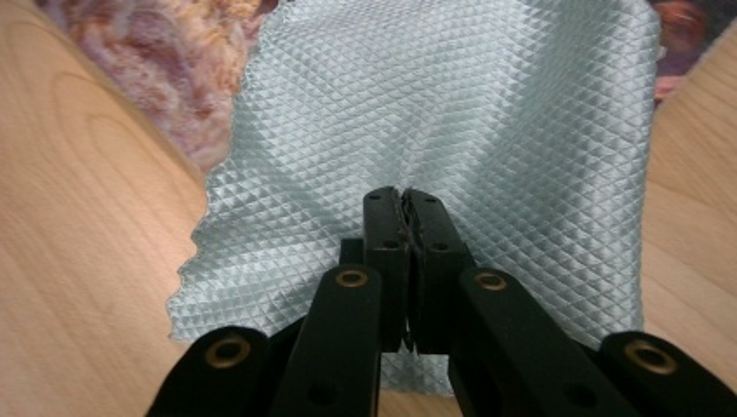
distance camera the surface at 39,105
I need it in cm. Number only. 12.9
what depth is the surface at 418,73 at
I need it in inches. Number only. 4.1
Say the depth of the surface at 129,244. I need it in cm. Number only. 11.9
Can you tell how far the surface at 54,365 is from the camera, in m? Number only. 0.111
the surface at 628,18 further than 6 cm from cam Yes.
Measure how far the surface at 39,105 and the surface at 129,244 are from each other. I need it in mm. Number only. 61
